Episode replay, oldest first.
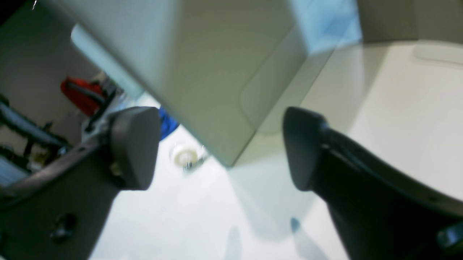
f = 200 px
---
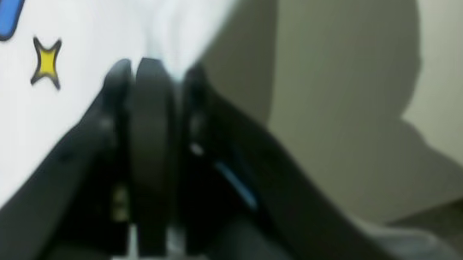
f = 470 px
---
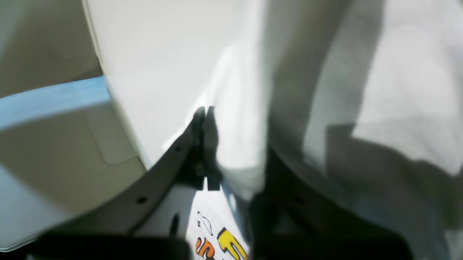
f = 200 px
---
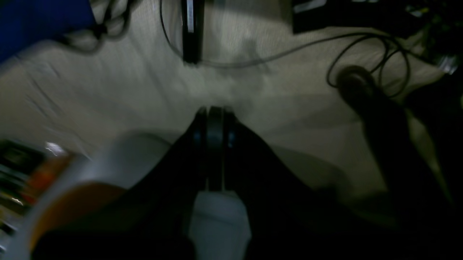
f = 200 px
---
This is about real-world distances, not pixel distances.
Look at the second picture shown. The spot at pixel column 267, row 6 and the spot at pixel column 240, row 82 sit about 3.1 centimetres from each other.
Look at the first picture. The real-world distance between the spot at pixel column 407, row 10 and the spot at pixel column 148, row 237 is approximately 61.5 centimetres.
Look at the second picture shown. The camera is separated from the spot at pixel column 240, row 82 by 18.0 centimetres.
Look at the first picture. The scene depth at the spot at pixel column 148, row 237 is 40.4 centimetres.
